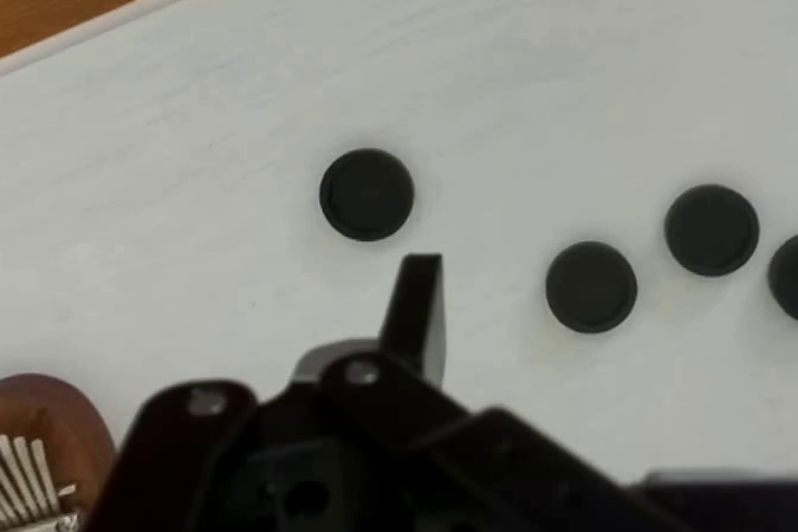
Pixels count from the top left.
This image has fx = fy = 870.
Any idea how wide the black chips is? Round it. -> about 3 centimeters
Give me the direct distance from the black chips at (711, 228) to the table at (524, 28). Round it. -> about 9 centimeters
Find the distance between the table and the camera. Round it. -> about 29 centimeters
